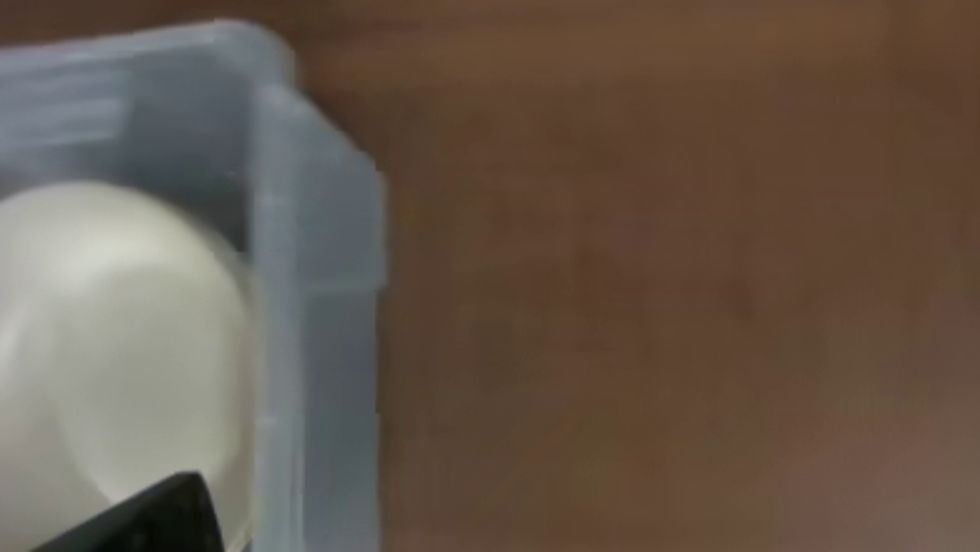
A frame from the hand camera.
1. Exercise: find the lateral displacement from the fingertips to the container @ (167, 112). I need it in inches.
Probably 7.9 in left.
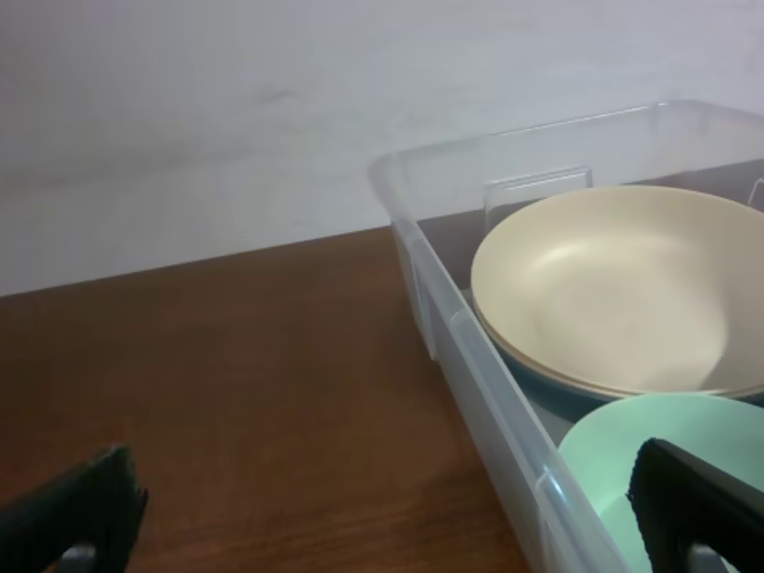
2. Exercise: find the lateral displacement from the fingertips to the white bowl @ (653, 292). I need it in inches.
Probably 7.4 in right.
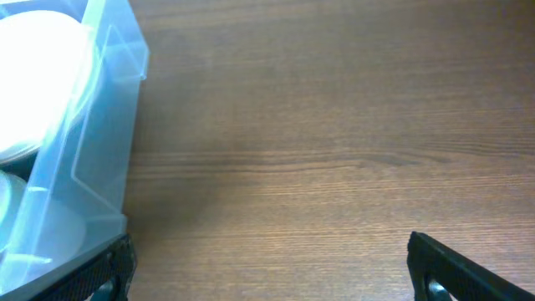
3. Exercise: find the lateral displacement from the fingertips to the container @ (88, 170). I need it in inches.
Probably 6.5 in left.
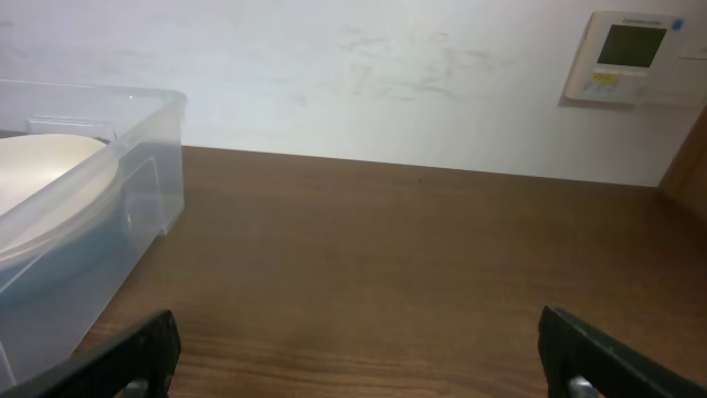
4. Exercise: find the lateral displacement from the fingertips to the container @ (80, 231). I need it in inches.
Probably 7.7 in left.
